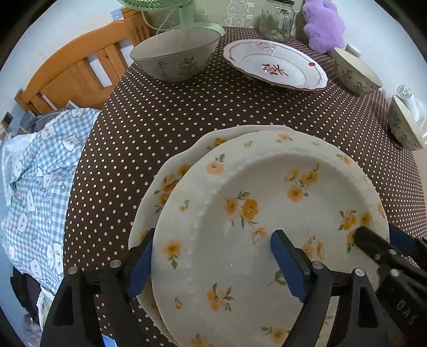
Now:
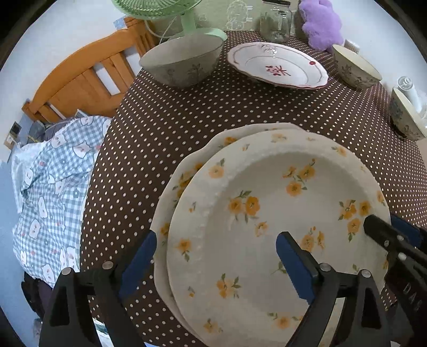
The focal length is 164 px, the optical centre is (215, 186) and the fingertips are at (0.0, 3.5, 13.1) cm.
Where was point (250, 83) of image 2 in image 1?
[245, 81]
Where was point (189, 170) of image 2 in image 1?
[173, 173]
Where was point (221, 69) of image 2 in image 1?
[215, 65]
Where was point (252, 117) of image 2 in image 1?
[245, 117]
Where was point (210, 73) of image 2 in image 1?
[203, 68]
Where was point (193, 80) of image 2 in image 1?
[185, 75]
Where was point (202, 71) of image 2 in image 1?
[195, 66]
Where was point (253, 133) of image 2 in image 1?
[244, 133]
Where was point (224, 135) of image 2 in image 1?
[214, 135]
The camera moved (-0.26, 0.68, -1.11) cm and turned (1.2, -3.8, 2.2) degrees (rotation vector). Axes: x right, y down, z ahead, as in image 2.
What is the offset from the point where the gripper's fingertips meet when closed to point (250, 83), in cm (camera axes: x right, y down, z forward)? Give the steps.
In image 1: (245, 81)
Lens distortion: too large to triangulate
Depth by eye ≈ 21.5 cm
Right of the camera ≈ 5.5 cm
Down from the camera ≈ -15.9 cm
From the fingertips = (right, down, depth) − fingertips = (5.5, -15.9, 21.5) − (0.0, 3.5, 13.1) = (5.5, -19.4, 8.4) cm
Between the fingers? no
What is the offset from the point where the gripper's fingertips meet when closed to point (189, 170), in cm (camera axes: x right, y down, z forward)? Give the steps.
In image 1: (173, 173)
Lens distortion: small
Without the rotation = (173, 173) rotated by (-1.2, 3.8, -2.2) degrees = (184, 178)
Disparity in y = 178 − 170 = 8 px, too small to triangulate
Depth by eye ≈ 13.6 cm
Right of the camera = (x − centre x) × depth / focal length = (189 − 215) × 13.6 / 164 = -2.2 cm
Down from the camera = (y − centre y) × depth / focal length = (170 − 186) × 13.6 / 164 = -1.3 cm
From the fingertips = (right, down, depth) − fingertips = (-2.2, -1.3, 13.6) − (0.0, 3.5, 13.1) = (-2.2, -4.8, 0.5) cm
Between the fingers? no
